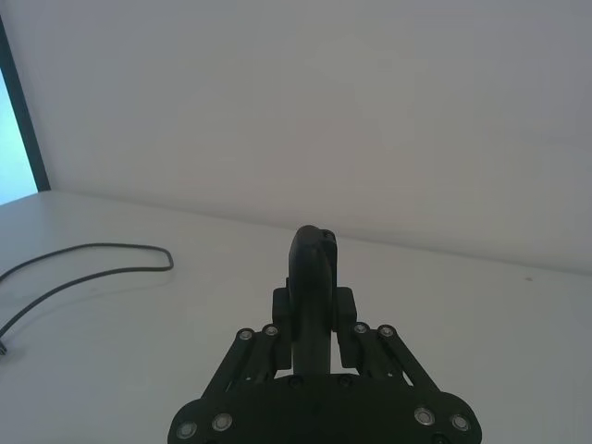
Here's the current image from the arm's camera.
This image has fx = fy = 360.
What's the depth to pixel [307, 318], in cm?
It's roughly 15.7 centimetres from the lens.
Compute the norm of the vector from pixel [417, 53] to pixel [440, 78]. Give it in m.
It's about 0.046 metres.
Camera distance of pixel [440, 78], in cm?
48.7 centimetres or so.
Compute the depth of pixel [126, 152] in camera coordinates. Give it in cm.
Approximately 68.5 centimetres.
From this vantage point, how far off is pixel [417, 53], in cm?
48.2 centimetres from the camera.
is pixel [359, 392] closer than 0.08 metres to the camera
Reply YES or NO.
NO
